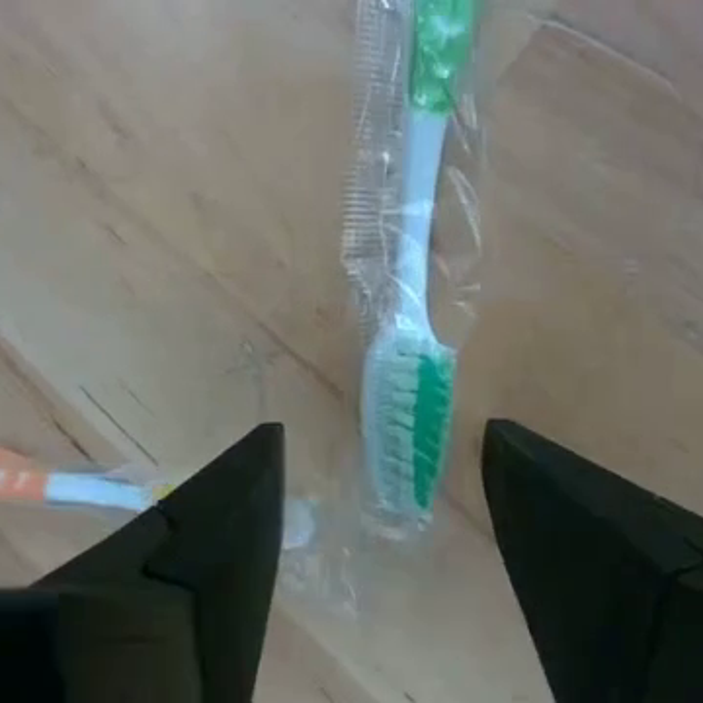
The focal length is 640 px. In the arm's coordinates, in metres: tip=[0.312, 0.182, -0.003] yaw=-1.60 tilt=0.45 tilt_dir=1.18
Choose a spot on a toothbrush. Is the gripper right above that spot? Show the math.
Toothbrush: at (411, 362)
Spot straight below the gripper: (400, 451)
Error right in the picture ≈ 0.002 m
Error up in the picture ≈ 0.016 m
Picture right, in the arm's axes = (cos(yaw), sin(yaw)) = (cos(-1.60), sin(-1.60)) = (-0.029, -1.000)
Picture up, in the arm's axes = (-sin(yaw), cos(yaw)) = (1.000, -0.029)
Move = error right × picture right + error up × picture up = 0.002 × (-0.029, -1.000) + 0.016 × (1.000, -0.029) = (0.016, -0.002) m
Target = tip + move = (0.312, 0.182) + (0.016, -0.002) = (0.328, 0.180) m
Length of the move = √(0.016² + (-0.002)²) = 0.016 m
Lined up (within 0.02 m)? 0.016 < 0.02, so yes
